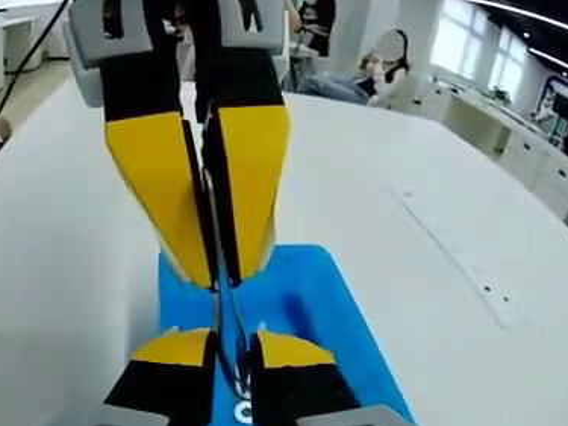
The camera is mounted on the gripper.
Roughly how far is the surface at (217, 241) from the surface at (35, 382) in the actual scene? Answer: Around 17.4 centimeters
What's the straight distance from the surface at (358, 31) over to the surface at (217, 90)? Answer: Around 495.8 centimeters
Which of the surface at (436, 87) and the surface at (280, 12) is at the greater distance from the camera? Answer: The surface at (436, 87)
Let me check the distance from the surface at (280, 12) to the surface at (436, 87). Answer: Around 337.3 centimeters
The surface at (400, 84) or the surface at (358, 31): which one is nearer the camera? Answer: The surface at (400, 84)
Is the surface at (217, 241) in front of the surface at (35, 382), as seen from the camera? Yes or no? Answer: Yes
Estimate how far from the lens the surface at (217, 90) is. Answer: Around 8.6 centimeters
